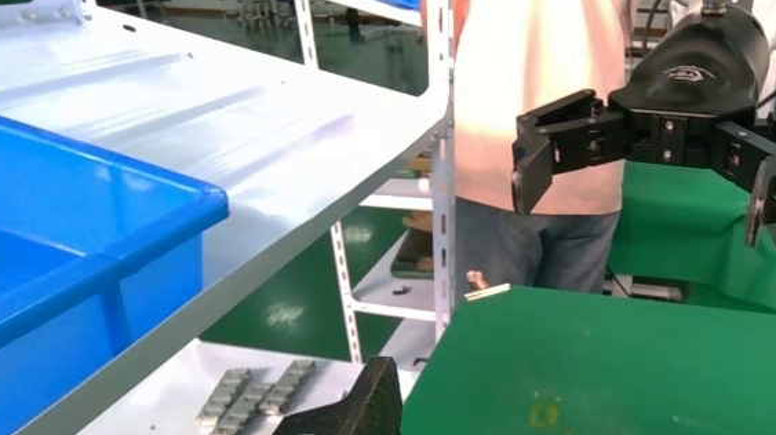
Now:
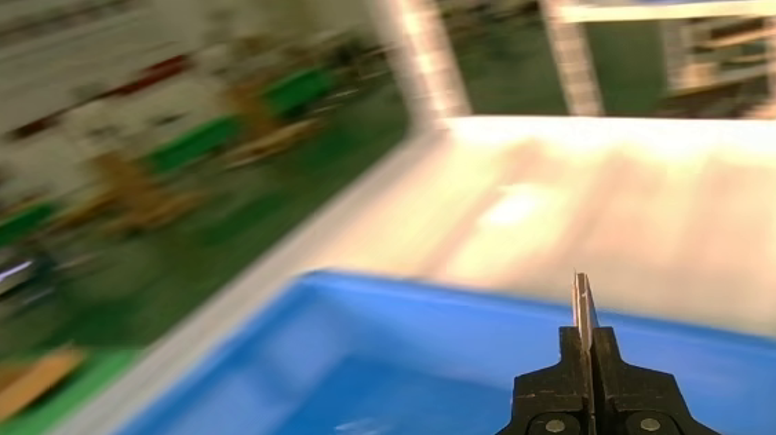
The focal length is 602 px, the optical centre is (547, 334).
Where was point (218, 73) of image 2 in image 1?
out of view
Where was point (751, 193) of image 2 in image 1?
[345, 139]
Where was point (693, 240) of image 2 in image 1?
[260, 156]
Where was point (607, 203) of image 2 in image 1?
[201, 114]
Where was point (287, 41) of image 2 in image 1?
out of view
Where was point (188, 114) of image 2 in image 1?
out of view
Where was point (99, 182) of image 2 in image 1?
out of view
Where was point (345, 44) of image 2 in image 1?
out of view
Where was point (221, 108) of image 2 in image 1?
out of view
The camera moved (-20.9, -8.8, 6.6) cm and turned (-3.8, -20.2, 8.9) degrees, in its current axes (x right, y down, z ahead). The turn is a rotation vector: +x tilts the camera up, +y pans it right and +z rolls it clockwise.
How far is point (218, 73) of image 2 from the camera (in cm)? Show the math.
Same point in image 1: out of view, so can't triangulate
Depth ≈ 406.8 cm
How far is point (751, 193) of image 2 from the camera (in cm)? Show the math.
Same point in image 1: (345, 139)
Lens distortion: small
With the camera's turn undone = (345, 139) rotated by (3.8, 20.2, -8.9) degrees = (532, 124)
Disparity in x = 532 − 751 = -219 px
Pixels from centre = 532 − 547 = -15 px
Depth = (focal length × move right − pixels from centre × move ahead) / disparity = (602 × (-20.9) − (-15) × 6.6) / (-219) = (-12581.8 − (-99)) / (-219) = -12482.8 / (-219) = 57.0 cm
